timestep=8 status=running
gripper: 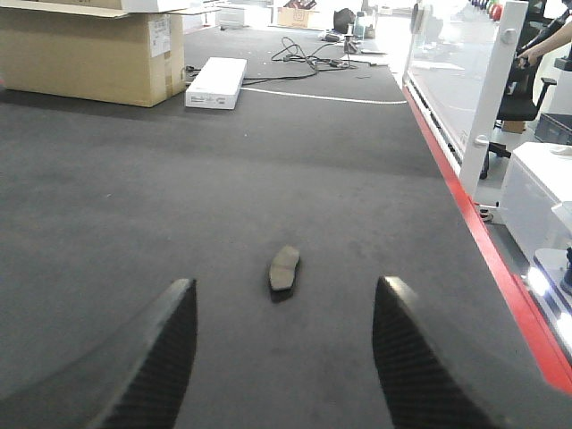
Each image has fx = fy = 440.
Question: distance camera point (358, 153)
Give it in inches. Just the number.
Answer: 40.0

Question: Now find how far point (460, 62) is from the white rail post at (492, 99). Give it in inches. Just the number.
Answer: 11.6

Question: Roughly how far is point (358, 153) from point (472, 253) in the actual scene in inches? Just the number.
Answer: 16.6

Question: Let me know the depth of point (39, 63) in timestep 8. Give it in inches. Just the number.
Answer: 48.1

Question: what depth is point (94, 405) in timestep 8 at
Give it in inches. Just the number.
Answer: 2.5

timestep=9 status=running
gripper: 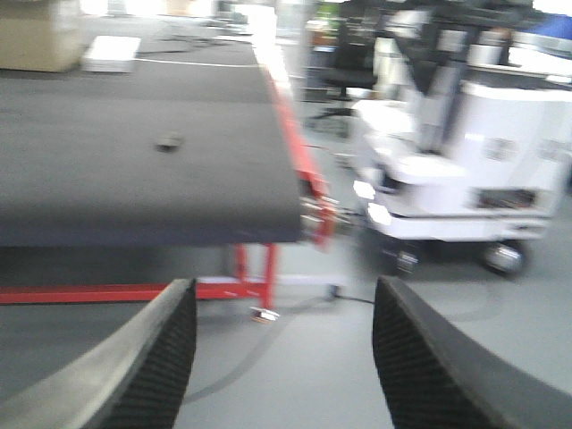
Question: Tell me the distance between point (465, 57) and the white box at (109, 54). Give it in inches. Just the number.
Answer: 50.4

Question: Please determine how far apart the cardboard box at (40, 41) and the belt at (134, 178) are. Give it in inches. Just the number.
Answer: 38.7

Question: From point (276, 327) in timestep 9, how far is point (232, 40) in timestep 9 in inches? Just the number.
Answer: 68.4

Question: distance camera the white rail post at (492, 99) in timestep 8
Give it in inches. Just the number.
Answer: 32.9

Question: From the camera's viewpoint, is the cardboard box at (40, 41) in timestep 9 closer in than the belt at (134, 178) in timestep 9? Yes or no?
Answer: No

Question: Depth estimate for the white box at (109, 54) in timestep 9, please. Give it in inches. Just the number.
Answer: 64.3

